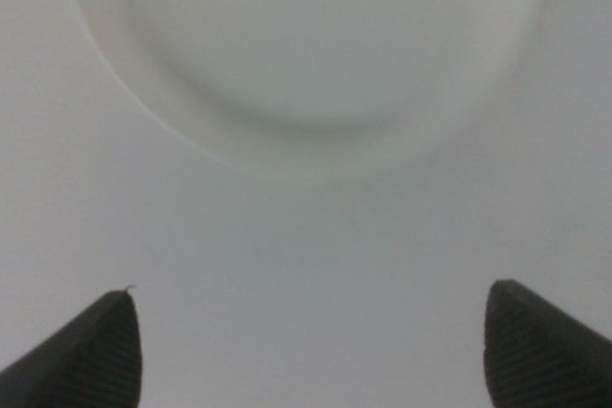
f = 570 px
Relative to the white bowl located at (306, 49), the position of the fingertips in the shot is lower.
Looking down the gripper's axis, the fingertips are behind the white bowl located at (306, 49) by 15.0 cm.
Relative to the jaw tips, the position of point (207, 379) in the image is lower.
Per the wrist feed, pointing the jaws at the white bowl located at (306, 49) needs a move up.
